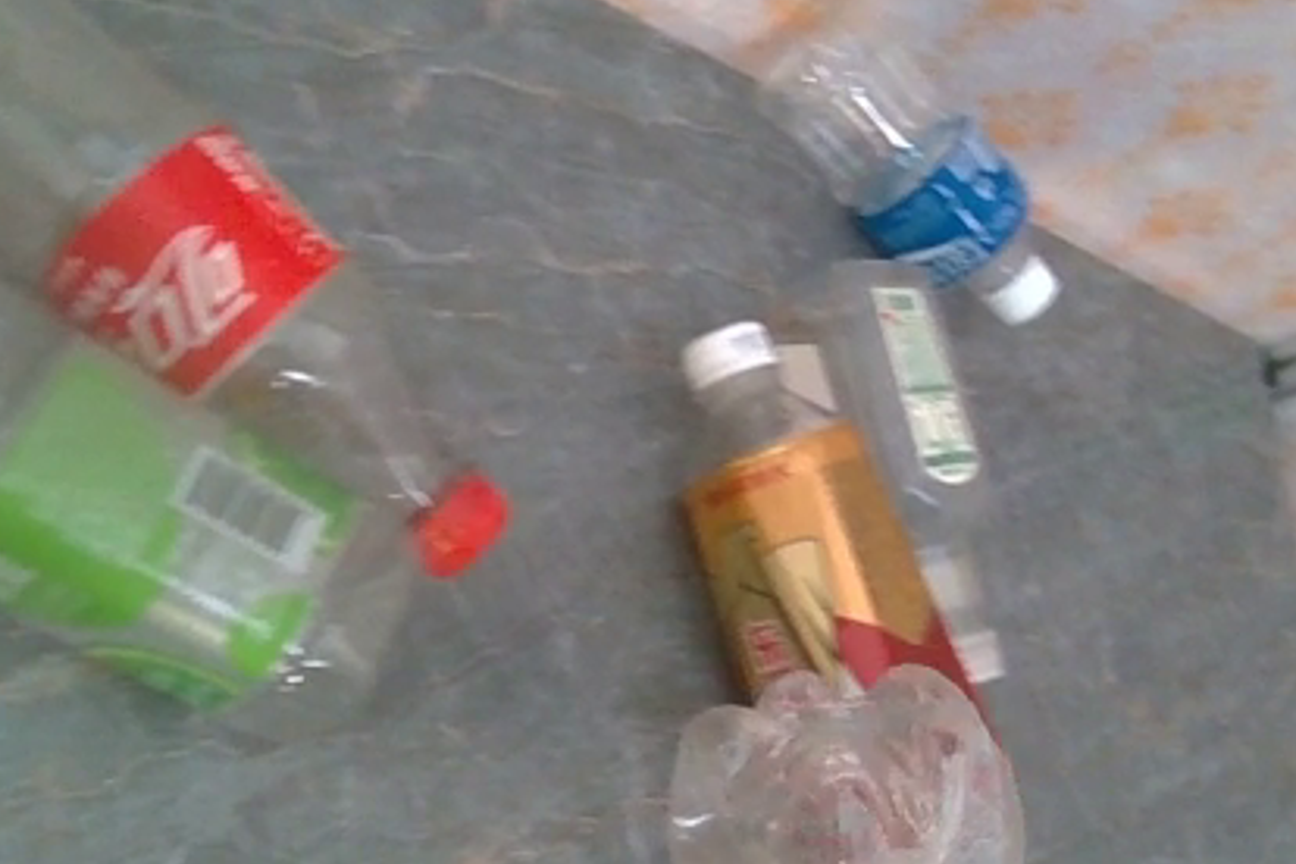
Input: In which horizontal direction must the green label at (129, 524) be translated to be centred in the frame?
Output: right
Input: is the green label less than 10 cm across
Output: yes
